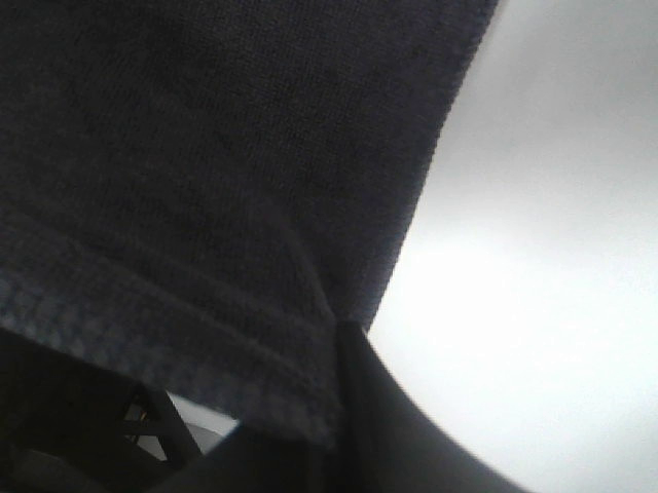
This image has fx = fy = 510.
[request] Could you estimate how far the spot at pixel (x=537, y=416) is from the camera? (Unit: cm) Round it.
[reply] Depth: 23 cm.
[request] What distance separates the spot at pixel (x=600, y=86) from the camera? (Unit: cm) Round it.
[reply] It's 14 cm away.
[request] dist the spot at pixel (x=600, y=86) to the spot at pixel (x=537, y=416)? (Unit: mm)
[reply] 153 mm or so.
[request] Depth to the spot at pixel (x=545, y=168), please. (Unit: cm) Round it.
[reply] It's roughly 16 cm from the lens.
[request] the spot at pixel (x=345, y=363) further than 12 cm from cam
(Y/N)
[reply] N
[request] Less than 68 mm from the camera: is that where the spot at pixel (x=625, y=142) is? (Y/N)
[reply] N
